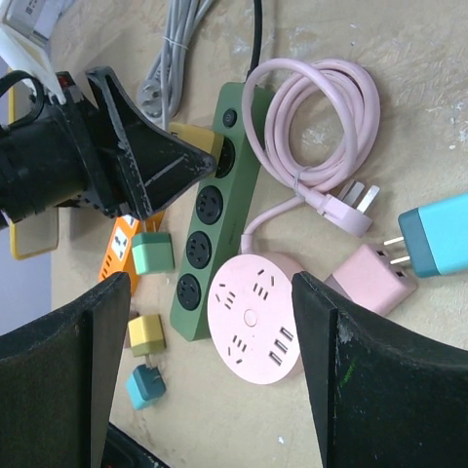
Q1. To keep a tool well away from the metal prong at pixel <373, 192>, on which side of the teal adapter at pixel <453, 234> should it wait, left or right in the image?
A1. right

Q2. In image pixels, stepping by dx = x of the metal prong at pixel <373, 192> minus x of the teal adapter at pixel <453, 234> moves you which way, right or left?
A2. left

